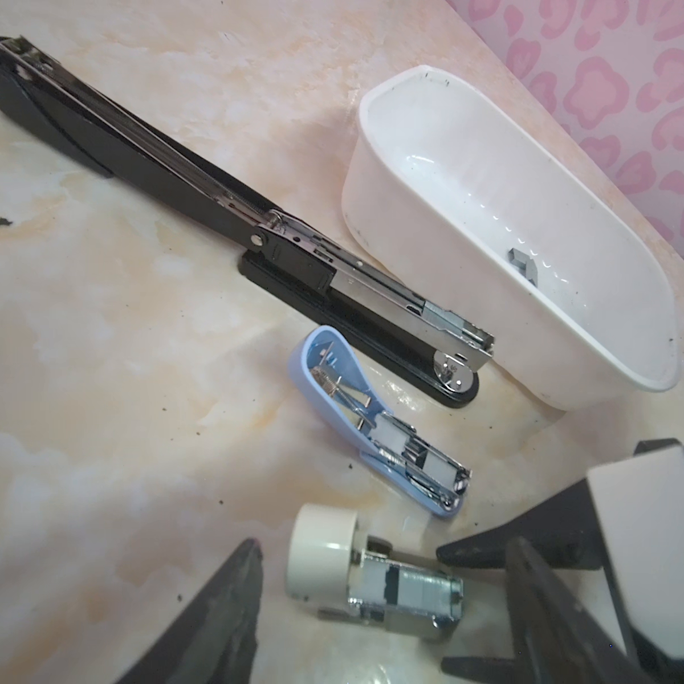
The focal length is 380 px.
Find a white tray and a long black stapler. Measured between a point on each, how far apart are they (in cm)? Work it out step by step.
White tray: at (458, 191), depth ≈ 33.9 cm
Long black stapler: at (420, 340), depth ≈ 22.0 cm
Difference across the image ≈ 13.2 cm
Depth difference = 33.9 - 22.0 = 11.9 cm
Distance = √(difference across the image² + depth difference²) = √(13.2² + 11.9²) = 17.8 cm
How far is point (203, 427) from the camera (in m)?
0.162
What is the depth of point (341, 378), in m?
0.178
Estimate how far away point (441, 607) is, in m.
0.156
